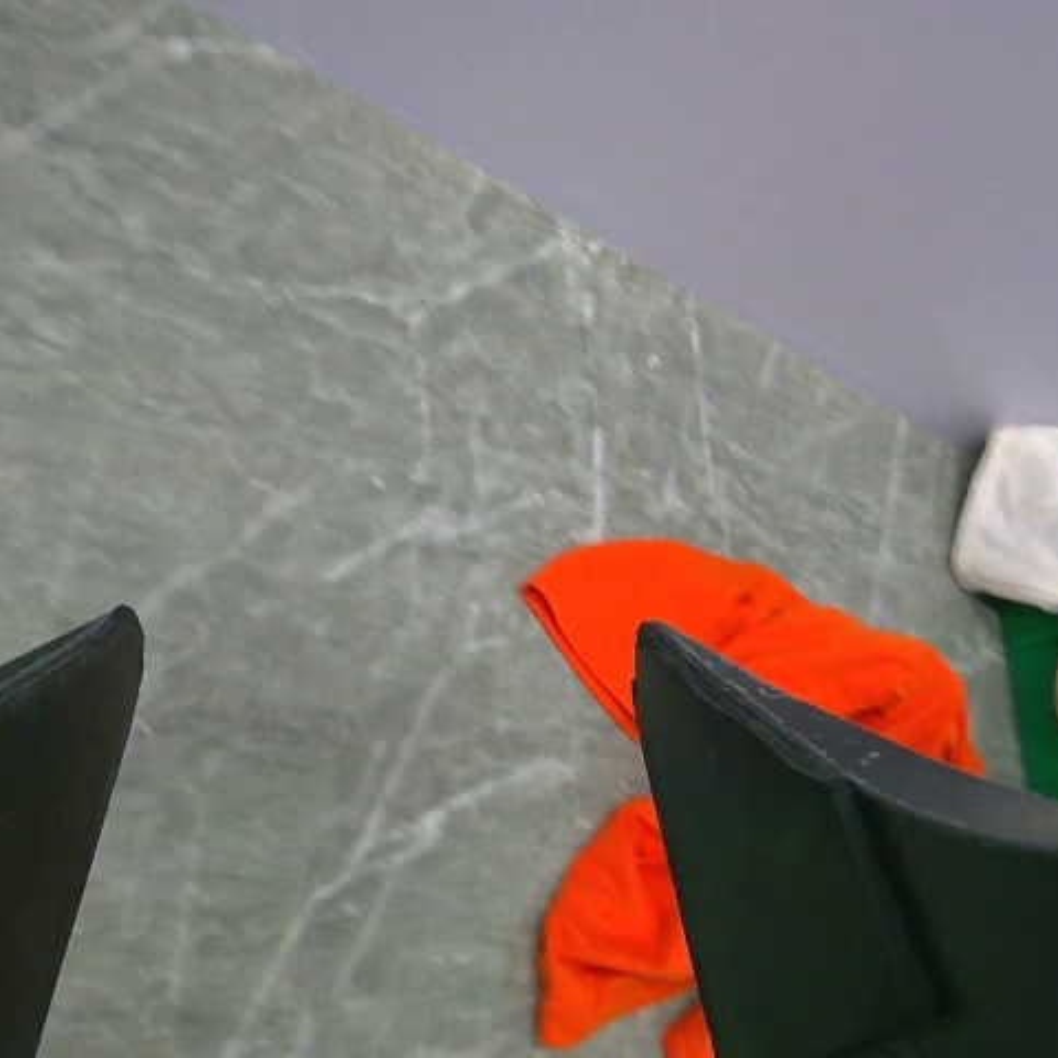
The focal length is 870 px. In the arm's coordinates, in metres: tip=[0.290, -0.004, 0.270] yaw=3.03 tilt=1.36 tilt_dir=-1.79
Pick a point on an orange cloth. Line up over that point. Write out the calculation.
Orange cloth: at (613, 957)
Going straight down, the gripper lands at: (124, 813)
Offset right in the image: about 0.229 m
Offset up in the image: about -0.052 m
Image right, in the arm's axes = (cos(yaw), sin(yaw)) = (cos(3.03), sin(3.03)) = (-0.994, 0.111)
Image up, in the arm's axes = (-sin(yaw), cos(yaw)) = (-0.111, -0.994)
Move = offset right * image right + offset up * image up = 0.229 * (-0.994, 0.111) + (-0.052) * (-0.111, -0.994) = (-0.222, 0.077) m
New position = tip + move = (0.290, -0.004) + (-0.222, 0.077) = (0.068, 0.073) m
Distance to move = sqrt((-0.222)^2 + 0.077^2) = 0.235 m
Already lined up (within 0.02 m)? 0.235 >= 0.02, so no
